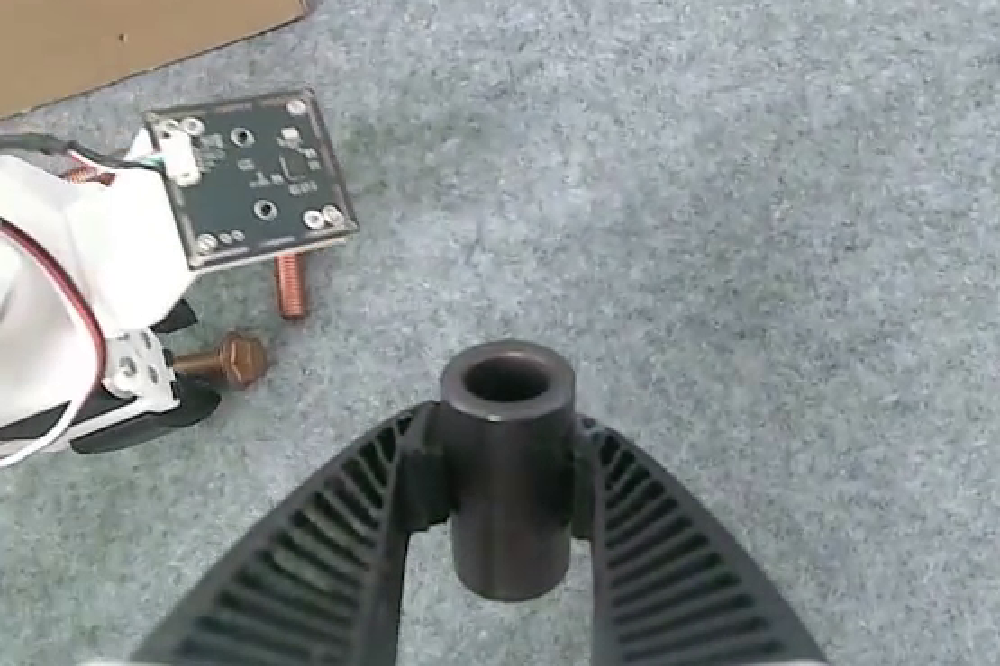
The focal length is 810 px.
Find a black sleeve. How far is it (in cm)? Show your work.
Location: (503, 519)
Edge pixels: (506, 341), (506, 602)
Size in the image = 602 − 341 = 261 px
Physical size ≈ 4.3 cm
Distance from the camera = focal length × physical size ÷ size in the image = 810 × 4.3 ÷ 261 = 13.3 cm
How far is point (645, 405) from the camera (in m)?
0.295
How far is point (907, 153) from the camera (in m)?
0.323
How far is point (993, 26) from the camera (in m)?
0.338
